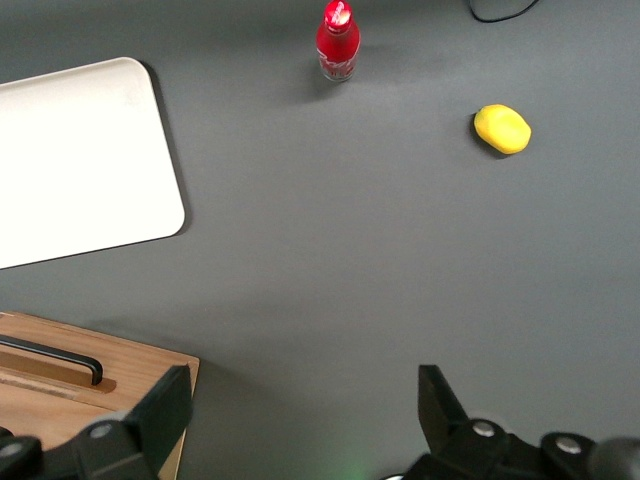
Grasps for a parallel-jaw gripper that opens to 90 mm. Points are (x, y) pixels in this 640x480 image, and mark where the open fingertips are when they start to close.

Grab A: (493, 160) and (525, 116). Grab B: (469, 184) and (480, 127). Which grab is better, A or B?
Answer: A

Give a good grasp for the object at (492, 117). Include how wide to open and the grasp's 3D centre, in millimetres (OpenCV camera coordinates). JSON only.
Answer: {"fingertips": [[468, 135], [530, 123]], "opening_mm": 89, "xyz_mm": [251, -160, 550]}

